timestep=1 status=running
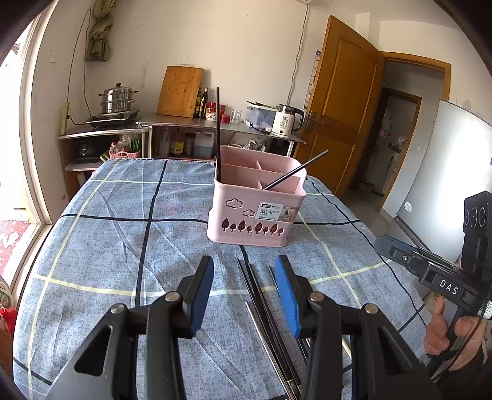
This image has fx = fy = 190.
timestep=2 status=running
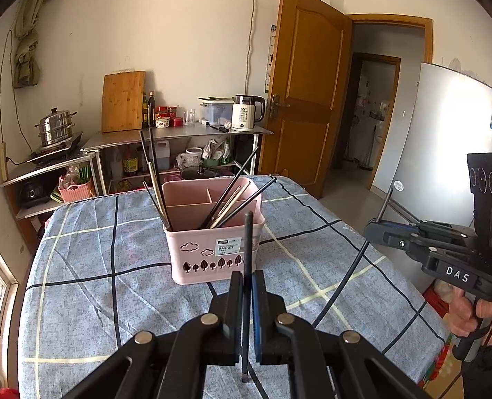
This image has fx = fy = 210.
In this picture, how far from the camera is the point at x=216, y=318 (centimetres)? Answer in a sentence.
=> The image puts the point at x=216, y=318 at a depth of 7.4 cm.
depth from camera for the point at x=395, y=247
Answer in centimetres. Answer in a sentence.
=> Seen from the camera, the point at x=395, y=247 lies at a depth of 14.3 cm.
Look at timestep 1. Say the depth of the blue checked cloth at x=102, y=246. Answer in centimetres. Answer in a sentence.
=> The distance from the camera to the blue checked cloth at x=102, y=246 comes out to 23.6 cm.
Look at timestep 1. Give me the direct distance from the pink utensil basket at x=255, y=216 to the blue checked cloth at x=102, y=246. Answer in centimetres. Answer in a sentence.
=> The blue checked cloth at x=102, y=246 lies at a distance from the pink utensil basket at x=255, y=216 of about 25.6 cm.
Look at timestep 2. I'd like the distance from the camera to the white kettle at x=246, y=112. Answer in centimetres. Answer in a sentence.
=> From where the picture was taken, the white kettle at x=246, y=112 is about 124.4 cm away.
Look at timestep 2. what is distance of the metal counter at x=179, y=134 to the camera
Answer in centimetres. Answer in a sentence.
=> The camera sees the metal counter at x=179, y=134 at a depth of 116.1 cm.
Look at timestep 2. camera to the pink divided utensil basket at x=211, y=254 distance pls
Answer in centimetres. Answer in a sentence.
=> From where the picture was taken, the pink divided utensil basket at x=211, y=254 is about 30.5 cm away.
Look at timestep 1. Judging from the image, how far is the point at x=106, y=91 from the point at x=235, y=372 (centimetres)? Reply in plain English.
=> Straight-line distance, the point at x=106, y=91 to the point at x=235, y=372: 150.1 cm.
